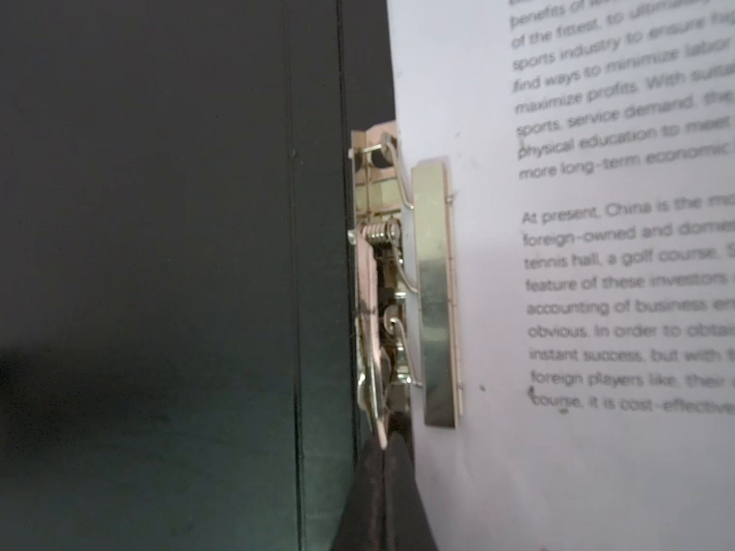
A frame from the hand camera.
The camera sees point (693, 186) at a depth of 3 inches.
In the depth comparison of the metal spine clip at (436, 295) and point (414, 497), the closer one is point (414, 497).
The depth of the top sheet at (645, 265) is 3 inches.
